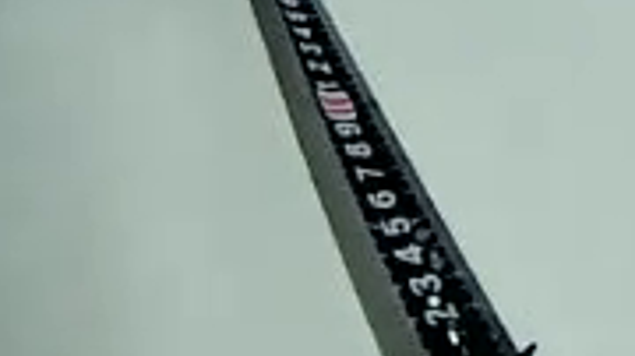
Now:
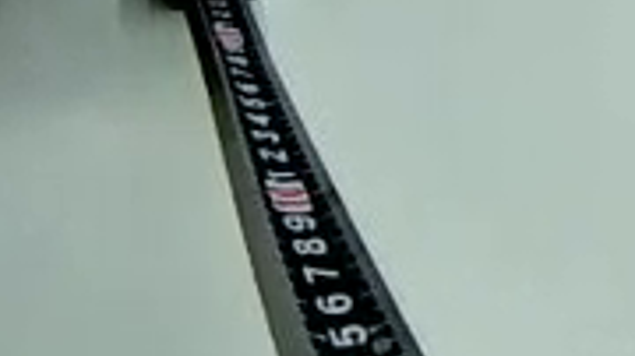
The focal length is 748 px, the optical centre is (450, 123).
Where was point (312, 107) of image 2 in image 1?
[344, 18]
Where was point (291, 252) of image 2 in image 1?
[344, 154]
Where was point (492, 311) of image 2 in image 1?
[499, 208]
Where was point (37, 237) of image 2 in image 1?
[109, 135]
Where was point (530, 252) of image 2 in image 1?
[530, 159]
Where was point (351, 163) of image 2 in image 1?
[380, 72]
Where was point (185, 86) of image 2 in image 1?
out of view
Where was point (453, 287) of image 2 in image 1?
[469, 186]
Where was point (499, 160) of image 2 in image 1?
[504, 76]
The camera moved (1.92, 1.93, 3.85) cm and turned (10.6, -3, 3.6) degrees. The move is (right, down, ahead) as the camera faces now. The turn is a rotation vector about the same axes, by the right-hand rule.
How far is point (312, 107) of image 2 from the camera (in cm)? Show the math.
Same point in image 1: (344, 18)
Lens distortion: small
Corrected for the turn = (344, 18) rotated by (-10.6, 3, -3.6) degrees = (382, 163)
Parallax in x = 382 - 312 = 70 px
Pixels from centre = 382 - 450 = -68 px
Depth = (focal length * move right - pixels from centre * move ahead) / parallax = (748 * 1.92 - (-68) * 3.85) / 70 = (1436.16 - (-261.8)) / 70 = 1697.96 / 70 = 24.3 cm
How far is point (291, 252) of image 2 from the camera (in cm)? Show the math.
Same point in image 1: (344, 154)
Lens distortion: small
Corrected for the turn = (344, 154) rotated by (-10.6, 3, -3.6) degrees = (388, 300)
Parallax in x = 388 - 291 = 97 px
Pixels from centre = 388 - 450 = -62 px
Depth = (focal length * move right - pixels from centre * move ahead) / parallax = (748 * 1.92 - (-62) * 3.85) / 97 = (1436.16 - (-238.7)) / 97 = 1674.86 / 97 = 17.3 cm
